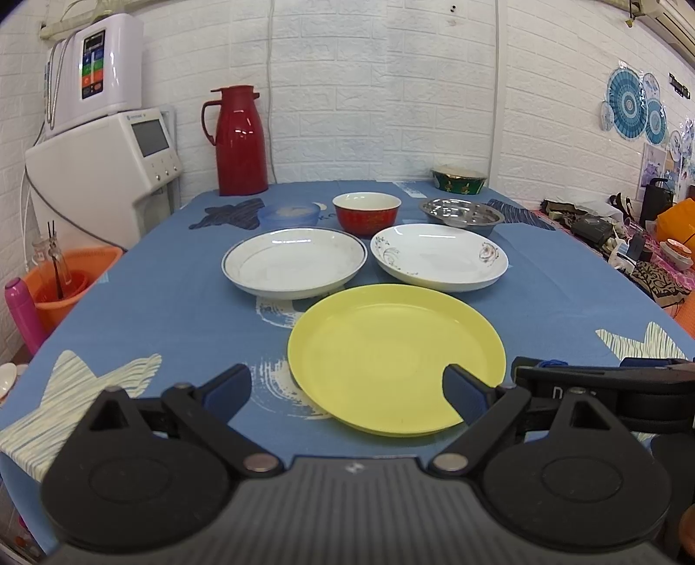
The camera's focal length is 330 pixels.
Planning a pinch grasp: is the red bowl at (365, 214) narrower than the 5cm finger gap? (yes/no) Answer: no
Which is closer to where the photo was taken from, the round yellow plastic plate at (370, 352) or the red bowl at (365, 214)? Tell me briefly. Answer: Should be the round yellow plastic plate.
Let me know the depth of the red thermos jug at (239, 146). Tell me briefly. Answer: Roughly 71.6cm.
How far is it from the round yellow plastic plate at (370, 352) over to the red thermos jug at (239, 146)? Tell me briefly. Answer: approx 67.4cm
